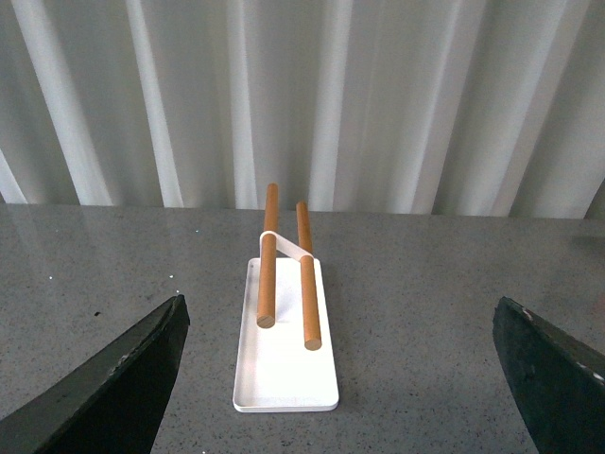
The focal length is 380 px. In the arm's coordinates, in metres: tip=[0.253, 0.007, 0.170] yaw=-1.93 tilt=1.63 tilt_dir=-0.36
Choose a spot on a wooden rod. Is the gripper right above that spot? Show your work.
Wooden rod: pixel (312, 328)
Going straight down, the gripper lands: below the image
Offset right in the image ~ 0.005 m
Offset up in the image ~ 0.169 m
Image right, in the arm's axes = (cos(yaw), sin(yaw)) = (cos(-1.93), sin(-1.93)) = (-0.352, -0.936)
Image up, in the arm's axes = (-sin(yaw), cos(yaw)) = (0.936, -0.352)
Move = offset right * image right + offset up * image up = 0.005 * (-0.352, -0.936) + 0.169 * (0.936, -0.352) = (0.156, -0.064) m
Goal = tip + move = (0.253, 0.007) + (0.156, -0.064) = (0.409, -0.057) m
Distance to move = sqrt(0.156**2 + (-0.064)**2) = 0.169 m
Lined up (within 0.02 m)? 0.169 >= 0.02, so no
